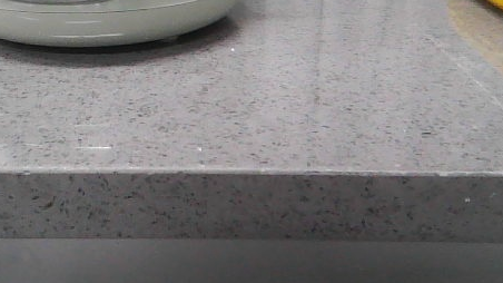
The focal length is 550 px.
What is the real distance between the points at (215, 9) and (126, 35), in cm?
6.9
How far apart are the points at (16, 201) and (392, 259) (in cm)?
19.7
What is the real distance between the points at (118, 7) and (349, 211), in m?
0.18
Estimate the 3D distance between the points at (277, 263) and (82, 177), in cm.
11.8
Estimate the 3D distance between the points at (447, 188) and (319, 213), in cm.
6.0
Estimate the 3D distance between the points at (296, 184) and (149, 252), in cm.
9.4
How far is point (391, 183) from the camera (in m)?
0.25
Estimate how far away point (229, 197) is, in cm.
25.7
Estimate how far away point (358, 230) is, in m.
0.26
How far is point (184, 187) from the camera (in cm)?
25.5
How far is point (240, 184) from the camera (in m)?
0.25
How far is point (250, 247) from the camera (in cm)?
29.2
